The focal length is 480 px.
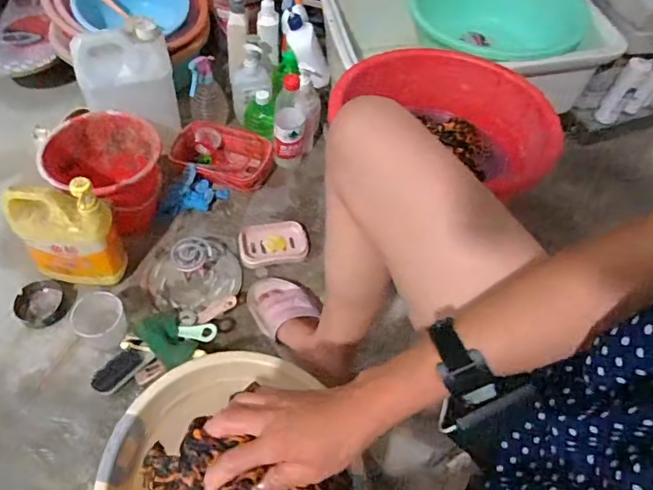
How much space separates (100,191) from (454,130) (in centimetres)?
61.0

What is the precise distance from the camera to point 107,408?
0.725 m

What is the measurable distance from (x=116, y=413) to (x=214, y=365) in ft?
0.637

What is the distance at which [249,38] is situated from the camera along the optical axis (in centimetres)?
106.7

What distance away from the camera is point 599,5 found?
1123mm

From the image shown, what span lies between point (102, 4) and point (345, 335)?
923mm

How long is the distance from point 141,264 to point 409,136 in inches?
23.35

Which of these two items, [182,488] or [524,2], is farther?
[524,2]

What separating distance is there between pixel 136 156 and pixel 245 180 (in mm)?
220

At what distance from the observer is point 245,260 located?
2.939 ft

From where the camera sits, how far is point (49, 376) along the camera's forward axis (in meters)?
0.745

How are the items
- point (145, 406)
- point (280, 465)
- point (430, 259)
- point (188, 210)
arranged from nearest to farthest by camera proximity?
point (280, 465), point (430, 259), point (145, 406), point (188, 210)

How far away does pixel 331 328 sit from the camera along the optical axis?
66.1 cm

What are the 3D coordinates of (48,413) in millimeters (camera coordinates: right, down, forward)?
(-424, 254, 717)

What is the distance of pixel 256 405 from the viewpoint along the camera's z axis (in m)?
0.426

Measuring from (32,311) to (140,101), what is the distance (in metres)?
0.436

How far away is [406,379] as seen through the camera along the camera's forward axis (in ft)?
1.329

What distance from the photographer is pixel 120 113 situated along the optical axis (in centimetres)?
88.6

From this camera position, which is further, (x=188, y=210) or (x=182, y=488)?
(x=188, y=210)

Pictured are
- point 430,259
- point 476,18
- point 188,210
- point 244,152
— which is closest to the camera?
point 430,259

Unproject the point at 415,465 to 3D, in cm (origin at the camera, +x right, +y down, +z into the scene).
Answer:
(12.6, 32.1, 73.9)

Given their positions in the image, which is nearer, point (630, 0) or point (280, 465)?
point (280, 465)

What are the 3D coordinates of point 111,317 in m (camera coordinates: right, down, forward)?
(-0.358, 0.119, 0.781)
